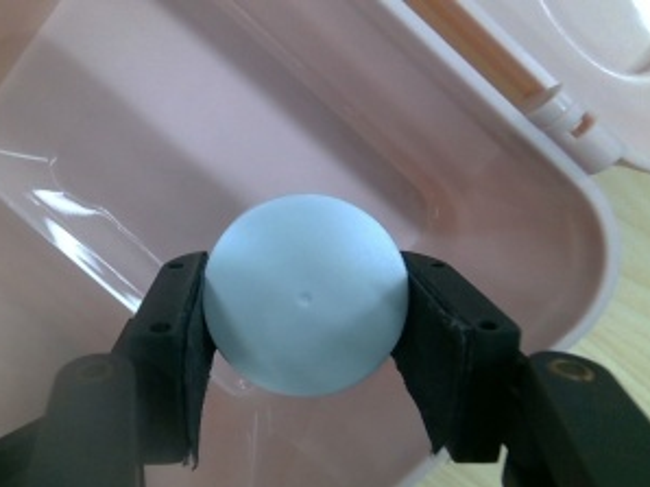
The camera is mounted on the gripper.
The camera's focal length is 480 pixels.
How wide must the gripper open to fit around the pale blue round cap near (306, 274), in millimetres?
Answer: 39 mm
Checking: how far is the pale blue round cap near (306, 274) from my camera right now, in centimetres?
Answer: 9.0 cm
